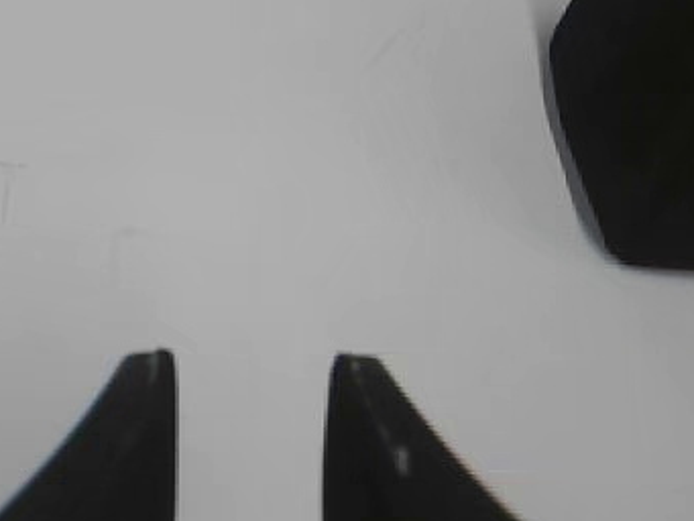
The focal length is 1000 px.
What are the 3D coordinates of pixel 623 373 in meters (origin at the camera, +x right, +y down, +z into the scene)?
(0.105, 0.042, 0.407)

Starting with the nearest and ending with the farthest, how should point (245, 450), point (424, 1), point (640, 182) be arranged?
point (245, 450) < point (640, 182) < point (424, 1)

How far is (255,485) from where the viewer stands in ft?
1.159

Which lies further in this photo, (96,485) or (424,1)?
(424,1)

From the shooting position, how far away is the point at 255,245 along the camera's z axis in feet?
1.372

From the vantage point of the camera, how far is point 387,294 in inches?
16.26

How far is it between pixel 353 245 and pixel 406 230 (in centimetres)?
2.5

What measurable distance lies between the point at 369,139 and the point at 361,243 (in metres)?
0.062

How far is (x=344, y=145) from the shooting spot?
0.460 m

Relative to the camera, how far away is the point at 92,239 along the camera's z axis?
16.06 inches

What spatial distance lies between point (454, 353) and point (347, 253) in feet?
0.199

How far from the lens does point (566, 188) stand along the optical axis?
462 mm

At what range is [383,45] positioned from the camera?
0.505 metres

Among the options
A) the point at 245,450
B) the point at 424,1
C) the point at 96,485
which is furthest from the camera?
the point at 424,1

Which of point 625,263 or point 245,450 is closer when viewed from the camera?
point 245,450

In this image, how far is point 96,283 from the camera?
15.57 inches

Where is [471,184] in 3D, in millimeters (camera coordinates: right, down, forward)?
(55, -35, 457)

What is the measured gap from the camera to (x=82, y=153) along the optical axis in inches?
17.10

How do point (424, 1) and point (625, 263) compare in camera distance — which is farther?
point (424, 1)

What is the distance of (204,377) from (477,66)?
0.735ft

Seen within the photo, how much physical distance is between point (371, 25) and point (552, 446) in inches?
9.33

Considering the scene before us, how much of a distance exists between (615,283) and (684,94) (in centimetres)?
8.2

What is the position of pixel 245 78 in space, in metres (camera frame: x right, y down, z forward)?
(-0.049, -0.088, 0.477)
